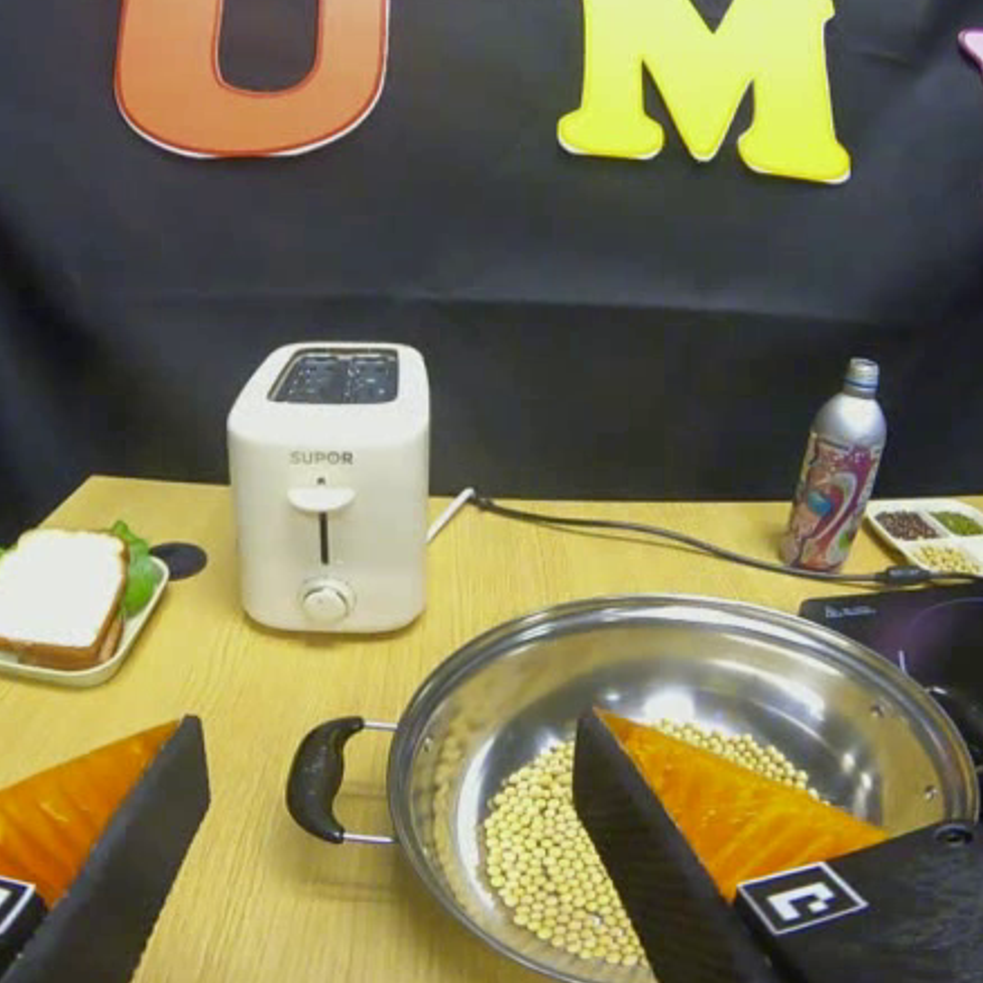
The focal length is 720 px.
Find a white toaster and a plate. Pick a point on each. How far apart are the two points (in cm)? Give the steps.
White toaster: at (328, 432), depth: about 39.6 cm
Plate: at (936, 533), depth: about 50.9 cm
Offset in the image plane: about 52.9 cm
Depth offset = 50.9 - 39.6 = 11.3 cm
Straight-line distance = sqrt(offset in the image plane^2 + depth offset^2) = sqrt(52.9^2 + 11.3^2) = 54.1 cm
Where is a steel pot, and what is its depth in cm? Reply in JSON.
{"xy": [717, 663], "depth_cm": 34.1}
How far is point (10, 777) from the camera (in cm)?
29.1
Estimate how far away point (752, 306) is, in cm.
69.6
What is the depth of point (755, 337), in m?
0.70
